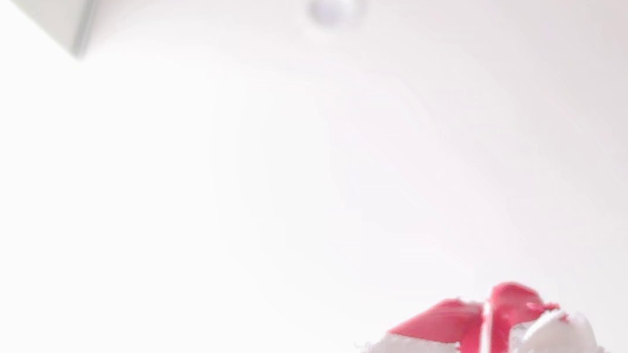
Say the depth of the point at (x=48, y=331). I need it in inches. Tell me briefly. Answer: Along the camera's viewing axis, the point at (x=48, y=331) is 18.6 in out.
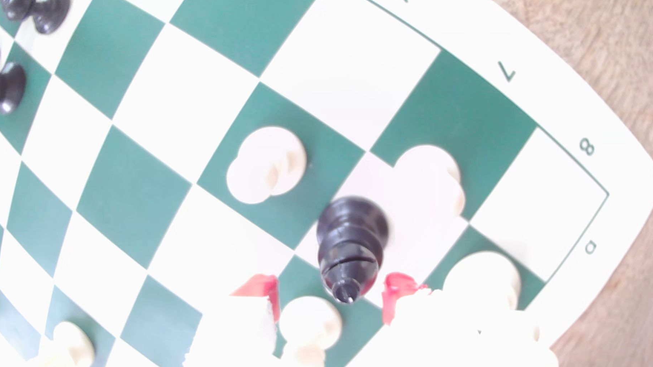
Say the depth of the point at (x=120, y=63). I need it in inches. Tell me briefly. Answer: Along the camera's viewing axis, the point at (x=120, y=63) is 5.0 in out.
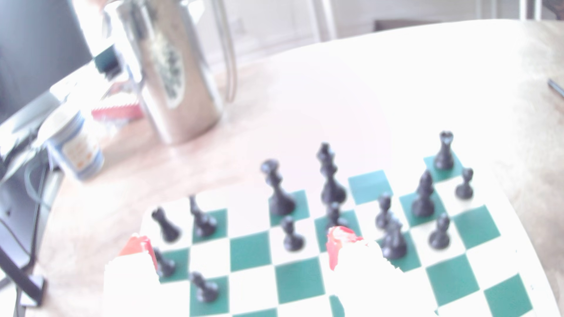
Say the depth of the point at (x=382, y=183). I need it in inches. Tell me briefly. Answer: Along the camera's viewing axis, the point at (x=382, y=183) is 12.6 in out.
